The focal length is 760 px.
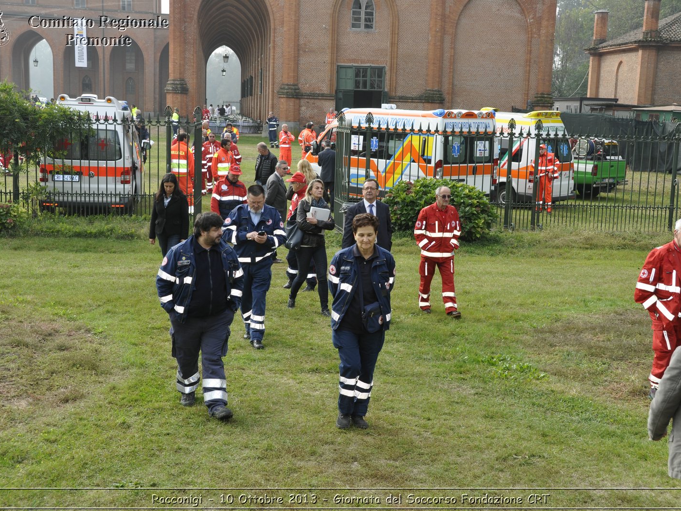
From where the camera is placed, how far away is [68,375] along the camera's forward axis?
7547mm

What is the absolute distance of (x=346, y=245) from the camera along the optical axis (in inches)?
364

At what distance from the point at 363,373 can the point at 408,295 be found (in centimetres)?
492

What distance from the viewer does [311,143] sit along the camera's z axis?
72.9ft

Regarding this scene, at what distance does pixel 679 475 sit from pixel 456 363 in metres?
4.33

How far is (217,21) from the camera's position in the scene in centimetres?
6039

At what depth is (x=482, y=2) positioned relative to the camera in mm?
43919

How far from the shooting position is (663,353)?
7005 millimetres

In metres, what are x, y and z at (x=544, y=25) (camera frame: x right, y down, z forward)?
(11.85, -13.36, 44.15)

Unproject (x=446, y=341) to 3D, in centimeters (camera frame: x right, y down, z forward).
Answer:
(127, 103, 915)

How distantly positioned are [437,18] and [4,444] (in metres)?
41.2

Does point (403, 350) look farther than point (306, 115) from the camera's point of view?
No

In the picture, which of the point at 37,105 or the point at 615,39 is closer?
the point at 37,105

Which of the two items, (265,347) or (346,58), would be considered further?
(346,58)

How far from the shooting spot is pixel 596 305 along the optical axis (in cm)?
1101

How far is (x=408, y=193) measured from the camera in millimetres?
15404

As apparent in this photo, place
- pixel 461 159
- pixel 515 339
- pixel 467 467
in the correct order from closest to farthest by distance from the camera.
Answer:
pixel 467 467
pixel 515 339
pixel 461 159

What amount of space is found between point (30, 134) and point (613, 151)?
18475 millimetres

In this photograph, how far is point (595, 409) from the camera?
7068 millimetres

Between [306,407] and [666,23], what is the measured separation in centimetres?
5361

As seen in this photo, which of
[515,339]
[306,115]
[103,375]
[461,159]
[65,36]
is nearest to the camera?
[103,375]

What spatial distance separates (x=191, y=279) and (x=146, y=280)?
5.55 m

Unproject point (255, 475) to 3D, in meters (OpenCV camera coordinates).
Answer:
(-0.62, 1.60, 5.56)
